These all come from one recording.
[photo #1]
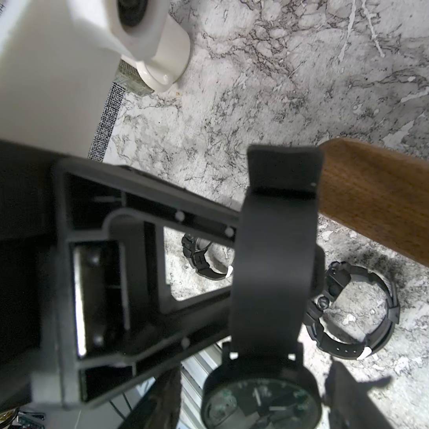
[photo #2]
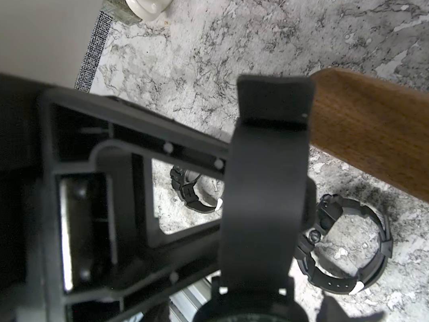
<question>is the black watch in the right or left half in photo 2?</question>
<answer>right</answer>
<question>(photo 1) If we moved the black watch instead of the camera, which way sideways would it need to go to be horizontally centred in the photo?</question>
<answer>left</answer>
